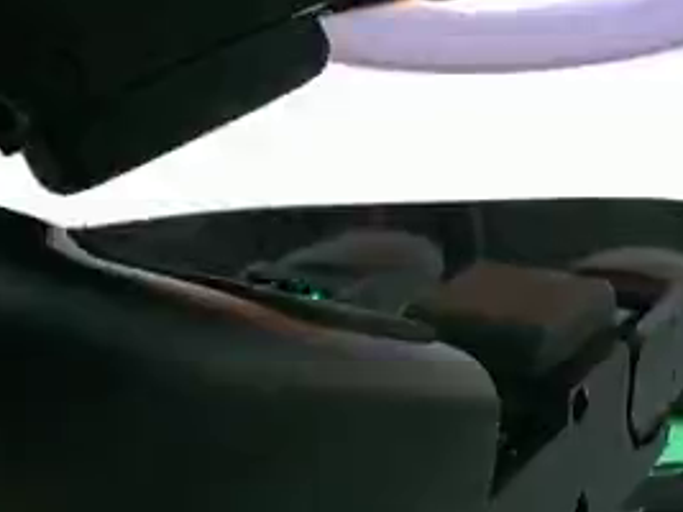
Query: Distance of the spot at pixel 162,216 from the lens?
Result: 48.2 centimetres
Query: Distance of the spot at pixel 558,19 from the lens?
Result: 25.6 centimetres
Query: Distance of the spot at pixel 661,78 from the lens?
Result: 33.9 centimetres
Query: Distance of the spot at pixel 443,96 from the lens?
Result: 35.0 centimetres
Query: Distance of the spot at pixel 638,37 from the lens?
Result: 25.5 centimetres
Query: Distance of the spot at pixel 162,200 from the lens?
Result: 45.7 centimetres
